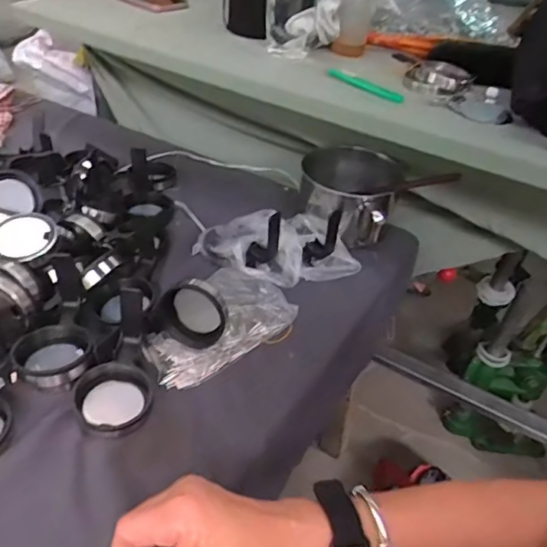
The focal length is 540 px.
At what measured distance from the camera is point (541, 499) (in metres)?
0.371

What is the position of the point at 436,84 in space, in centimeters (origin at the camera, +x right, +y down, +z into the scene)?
(20.6, -23.9, 67.7)

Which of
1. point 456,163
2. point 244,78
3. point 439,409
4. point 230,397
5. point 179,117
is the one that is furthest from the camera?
point 439,409

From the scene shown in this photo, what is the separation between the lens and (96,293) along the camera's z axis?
58.3cm

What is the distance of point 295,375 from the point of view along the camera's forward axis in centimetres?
56.9

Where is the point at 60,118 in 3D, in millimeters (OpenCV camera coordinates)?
(-387, -281, 972)

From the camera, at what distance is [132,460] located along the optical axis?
463 millimetres

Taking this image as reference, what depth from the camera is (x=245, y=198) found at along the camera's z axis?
816 mm

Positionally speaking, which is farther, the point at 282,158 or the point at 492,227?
the point at 282,158

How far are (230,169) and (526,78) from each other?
0.443m

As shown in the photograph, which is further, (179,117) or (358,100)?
(179,117)

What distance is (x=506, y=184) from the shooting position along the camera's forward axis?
60.1cm

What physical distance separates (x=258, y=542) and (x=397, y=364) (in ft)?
2.290

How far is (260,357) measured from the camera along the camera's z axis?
57.1 cm

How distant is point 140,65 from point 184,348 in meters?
0.585

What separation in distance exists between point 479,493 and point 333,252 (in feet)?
1.204

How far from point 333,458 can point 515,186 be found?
635 mm

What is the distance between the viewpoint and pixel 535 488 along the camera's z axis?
0.376 m

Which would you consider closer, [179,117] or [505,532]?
[505,532]

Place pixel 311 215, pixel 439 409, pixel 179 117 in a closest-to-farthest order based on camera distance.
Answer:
pixel 311 215 < pixel 179 117 < pixel 439 409

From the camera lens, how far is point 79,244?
0.616 meters

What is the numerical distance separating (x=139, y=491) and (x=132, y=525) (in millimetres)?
101

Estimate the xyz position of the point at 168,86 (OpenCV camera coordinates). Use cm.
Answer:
(-18.0, -32.1, 92.0)
